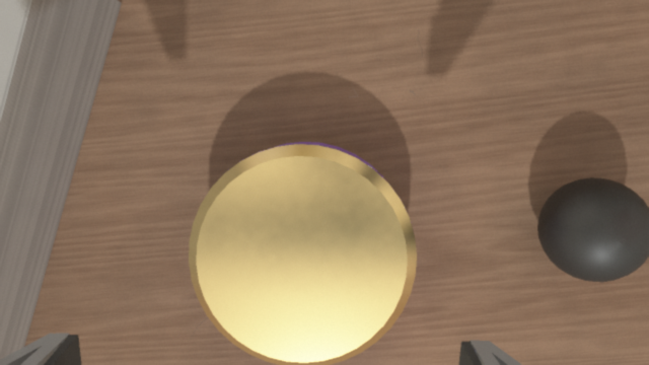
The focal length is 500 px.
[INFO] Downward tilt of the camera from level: 83°
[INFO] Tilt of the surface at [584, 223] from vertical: 52°
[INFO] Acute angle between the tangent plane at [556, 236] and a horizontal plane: 65°
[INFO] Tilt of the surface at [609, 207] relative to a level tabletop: 36°
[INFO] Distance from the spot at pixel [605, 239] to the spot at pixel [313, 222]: 10cm
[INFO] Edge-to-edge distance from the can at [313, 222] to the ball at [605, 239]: 5cm
